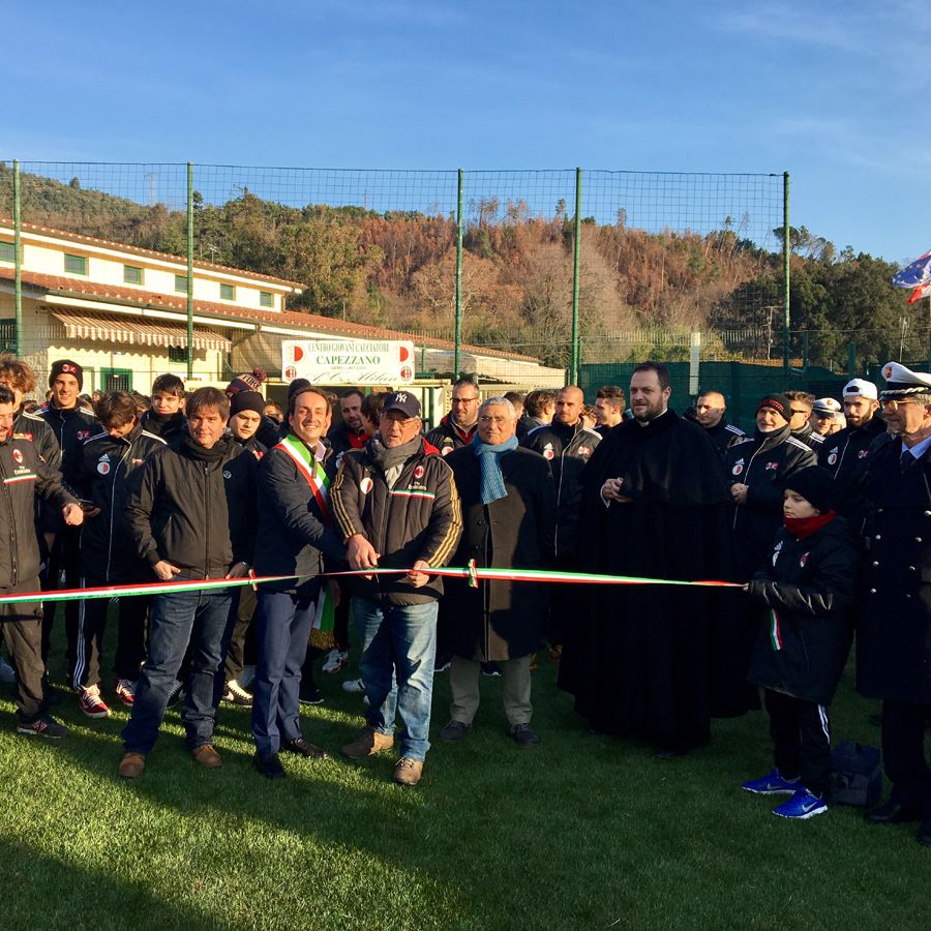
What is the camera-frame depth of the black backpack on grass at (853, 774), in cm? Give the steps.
Edges: (855, 741), (855, 807)
Actual size across the line of sight ≈ 32.6 cm
Apparent size = 807 - 741 = 66 px
Focal length ≈ 920 px
Distance from the camera = focal length * actual size / apparent size = 920 * 32.6 / 66 = 454.4 cm
